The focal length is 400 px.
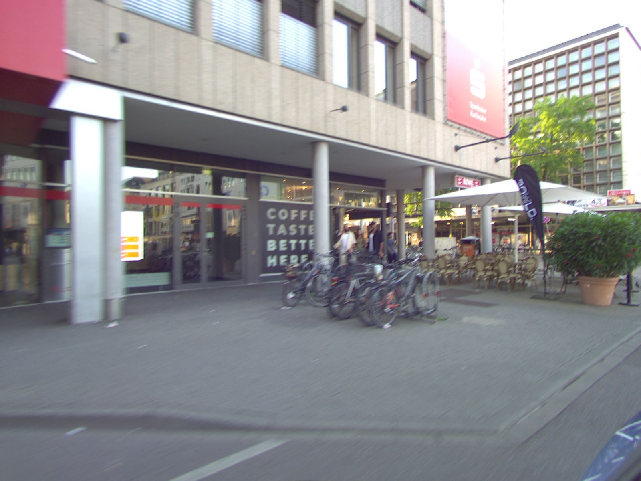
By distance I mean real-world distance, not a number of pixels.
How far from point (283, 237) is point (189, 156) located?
12.9 ft

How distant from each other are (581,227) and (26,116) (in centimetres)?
1069

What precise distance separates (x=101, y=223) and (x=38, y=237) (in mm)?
3218

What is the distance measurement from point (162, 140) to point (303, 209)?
5277 millimetres

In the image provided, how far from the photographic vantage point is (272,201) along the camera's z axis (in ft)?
42.5

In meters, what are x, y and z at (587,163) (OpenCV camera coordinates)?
(20.26, -5.66, 30.75)

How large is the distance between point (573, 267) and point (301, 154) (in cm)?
753

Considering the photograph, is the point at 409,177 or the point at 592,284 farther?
the point at 409,177

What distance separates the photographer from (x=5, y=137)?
7885 mm

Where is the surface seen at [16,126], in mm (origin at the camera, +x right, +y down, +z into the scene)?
(-5602, -2022, 7141)

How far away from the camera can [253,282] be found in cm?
1238

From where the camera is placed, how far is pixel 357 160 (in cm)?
1313

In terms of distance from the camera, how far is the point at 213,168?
38.8ft

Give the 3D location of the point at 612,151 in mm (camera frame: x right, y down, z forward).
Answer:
(23582, -6911, 32821)

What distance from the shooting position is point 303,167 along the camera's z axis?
45.8 feet

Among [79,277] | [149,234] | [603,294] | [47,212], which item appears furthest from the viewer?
[149,234]

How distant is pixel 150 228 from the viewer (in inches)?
778

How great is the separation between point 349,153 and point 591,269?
6.73 meters

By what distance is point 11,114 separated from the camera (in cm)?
649

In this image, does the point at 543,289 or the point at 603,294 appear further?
the point at 543,289

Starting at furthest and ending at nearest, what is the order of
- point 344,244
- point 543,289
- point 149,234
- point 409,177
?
point 149,234, point 409,177, point 344,244, point 543,289

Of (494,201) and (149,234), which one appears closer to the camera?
(494,201)

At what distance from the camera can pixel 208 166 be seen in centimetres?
1171
